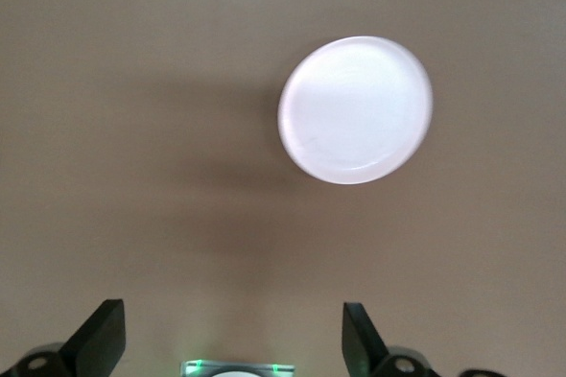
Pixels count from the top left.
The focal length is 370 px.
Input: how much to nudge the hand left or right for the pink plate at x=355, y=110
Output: right 13.4 cm
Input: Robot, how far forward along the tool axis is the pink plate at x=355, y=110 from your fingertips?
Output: roughly 32.3 cm
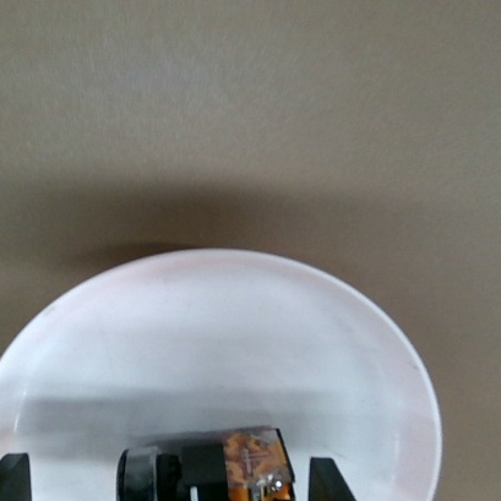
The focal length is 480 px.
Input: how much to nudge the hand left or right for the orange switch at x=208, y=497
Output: right 1.2 cm
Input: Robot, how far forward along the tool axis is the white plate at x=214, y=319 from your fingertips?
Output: roughly 2.7 cm
